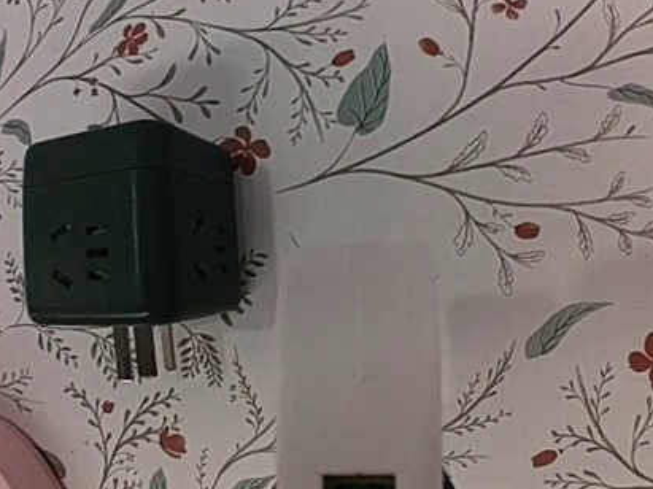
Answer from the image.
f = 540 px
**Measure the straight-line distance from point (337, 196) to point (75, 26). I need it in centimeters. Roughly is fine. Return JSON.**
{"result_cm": 15}

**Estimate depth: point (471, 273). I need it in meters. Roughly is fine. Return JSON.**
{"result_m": 0.17}

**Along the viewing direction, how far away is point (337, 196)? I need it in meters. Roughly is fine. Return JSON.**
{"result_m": 0.18}

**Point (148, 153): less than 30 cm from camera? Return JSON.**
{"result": true}

